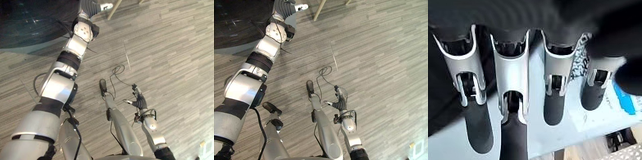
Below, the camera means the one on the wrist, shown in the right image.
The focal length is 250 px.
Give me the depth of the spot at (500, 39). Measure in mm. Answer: 110
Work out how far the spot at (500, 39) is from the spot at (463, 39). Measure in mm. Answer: 14
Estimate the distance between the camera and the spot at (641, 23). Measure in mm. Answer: 64
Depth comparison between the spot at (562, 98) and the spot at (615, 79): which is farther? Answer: spot at (562, 98)
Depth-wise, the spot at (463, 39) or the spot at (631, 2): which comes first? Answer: spot at (631, 2)
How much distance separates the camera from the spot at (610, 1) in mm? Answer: 65
